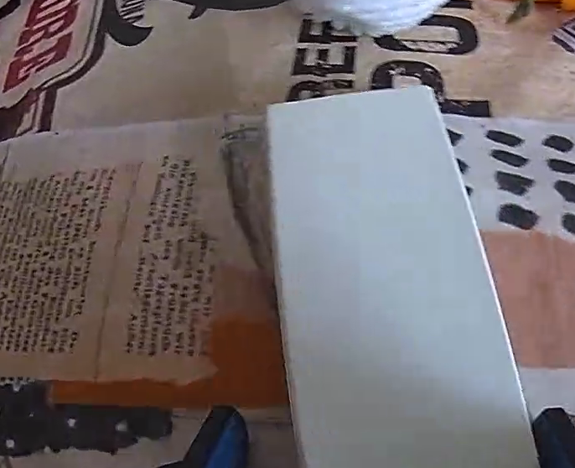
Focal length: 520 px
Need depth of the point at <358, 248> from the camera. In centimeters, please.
Close to 12 cm.

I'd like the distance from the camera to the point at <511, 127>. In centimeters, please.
Somewhere near 15 cm.

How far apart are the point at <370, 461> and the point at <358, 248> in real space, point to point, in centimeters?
Looks like 5 cm.

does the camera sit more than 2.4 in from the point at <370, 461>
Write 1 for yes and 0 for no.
1

